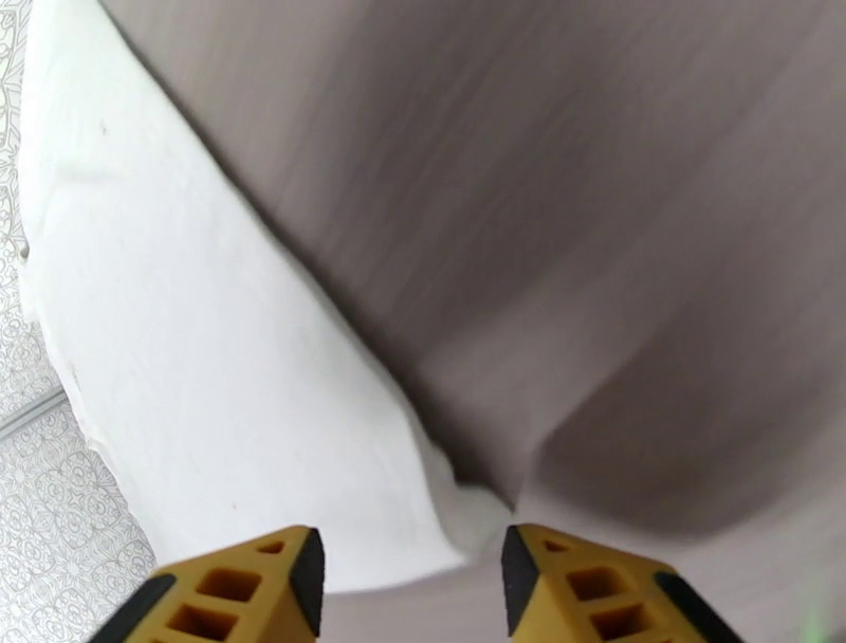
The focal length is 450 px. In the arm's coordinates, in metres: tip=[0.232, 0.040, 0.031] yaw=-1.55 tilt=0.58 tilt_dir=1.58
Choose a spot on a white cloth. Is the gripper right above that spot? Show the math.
White cloth: pixel (242, 418)
Going straight down, the gripper lands at: (481, 486)
Gap right in the picture ~ -0.099 m
Gap up in the picture ~ -0.021 m (as if seen from straight overhead; perspective puts the point's pixel above the landing spot)
Picture right, in the arm's axes = (cos(yaw), sin(yaw)) = (cos(-1.55), sin(-1.55)) = (0.021, -1.000)
Picture up, in the arm's axes = (-sin(yaw), cos(yaw)) = (1.000, 0.021)
Move = gap right * picture right + gap up * picture up = -0.099 * (0.021, -1.000) + (-0.021) * (1.000, 0.021) = (-0.023, 0.099) m
Goal = tip + move = (0.232, 0.040) + (-0.023, 0.099) = (0.209, 0.139) m
Length of the move = sqrt((-0.023)**2 + 0.099**2) = 0.102 m
Lined up (within 0.02 m)? 0.102 >= 0.02, so no
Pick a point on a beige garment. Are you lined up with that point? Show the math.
Beige garment: pixel (571, 210)
Going straight down, the gripper lands at: (481, 486)
Gap right in the picture ~ 0.012 m
Gap up in the picture ~ 0.070 m
Picture right, in the arm's axes = (cos(yaw), sin(yaw)) = (cos(-1.55), sin(-1.55)) = (0.021, -1.000)
Picture up, in the arm's axes = (-sin(yaw), cos(yaw)) = (1.000, 0.021)
Move = gap right * picture right + gap up * picture up = 0.012 * (0.021, -1.000) + 0.070 * (1.000, 0.021) = (0.070, -0.011) m
Goal = tip + move = (0.232, 0.040) + (0.070, -0.011) = (0.302, 0.029) m
Length of the move = sqrt(0.070**2 + (-0.011)**2) = 0.071 m
Lined up (within 0.02 m)? 0.071 >= 0.02, so no
